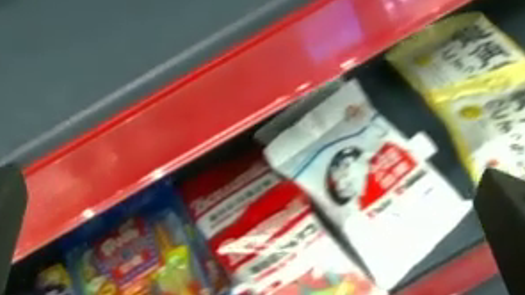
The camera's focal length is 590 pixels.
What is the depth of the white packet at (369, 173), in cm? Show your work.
Actual size ≈ 20.8 cm
Edges: (313, 110), (434, 246)
Size in pixels = sqrt((434 - 313)^2 + (246 - 110)^2) = 182 px
Depth = focal length * actual size / size in pixels = 590 * 20.8 / 182 = 67.4 cm
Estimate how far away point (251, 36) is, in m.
0.294
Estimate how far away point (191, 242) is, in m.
0.706
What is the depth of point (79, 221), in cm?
31.7
